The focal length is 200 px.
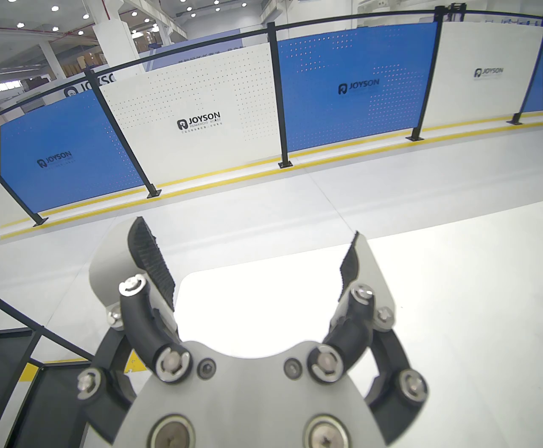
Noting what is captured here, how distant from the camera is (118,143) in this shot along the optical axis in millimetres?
1866

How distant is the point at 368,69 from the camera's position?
1.71 metres

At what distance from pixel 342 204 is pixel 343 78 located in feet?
3.82

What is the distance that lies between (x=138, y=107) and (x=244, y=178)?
110.5cm

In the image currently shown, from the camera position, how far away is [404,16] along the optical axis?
148.5 cm

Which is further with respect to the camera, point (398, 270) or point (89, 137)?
point (89, 137)

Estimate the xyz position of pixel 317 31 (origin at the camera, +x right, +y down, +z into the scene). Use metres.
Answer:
(0.478, -1.543, 1.513)

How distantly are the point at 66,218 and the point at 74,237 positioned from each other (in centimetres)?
50.6

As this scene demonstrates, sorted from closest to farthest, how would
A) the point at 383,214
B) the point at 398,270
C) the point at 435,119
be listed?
the point at 398,270 → the point at 383,214 → the point at 435,119

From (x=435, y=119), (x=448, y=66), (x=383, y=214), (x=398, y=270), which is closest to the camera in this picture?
(x=398, y=270)

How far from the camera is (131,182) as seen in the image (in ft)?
7.01

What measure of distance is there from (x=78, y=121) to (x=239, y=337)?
91.78 inches

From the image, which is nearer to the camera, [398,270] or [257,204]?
[398,270]

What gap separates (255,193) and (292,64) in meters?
1.11

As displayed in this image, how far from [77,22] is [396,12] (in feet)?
18.68

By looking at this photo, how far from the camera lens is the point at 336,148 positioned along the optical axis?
214.9cm

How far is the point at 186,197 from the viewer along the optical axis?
6.665ft

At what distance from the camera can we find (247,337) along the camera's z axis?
35.6cm

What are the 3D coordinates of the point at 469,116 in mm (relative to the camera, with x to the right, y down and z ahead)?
(2381, -1231, 2059)

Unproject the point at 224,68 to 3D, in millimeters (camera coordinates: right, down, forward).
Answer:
(-263, -1281, 1591)

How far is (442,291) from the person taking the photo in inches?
13.67

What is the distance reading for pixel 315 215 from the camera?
1.50m
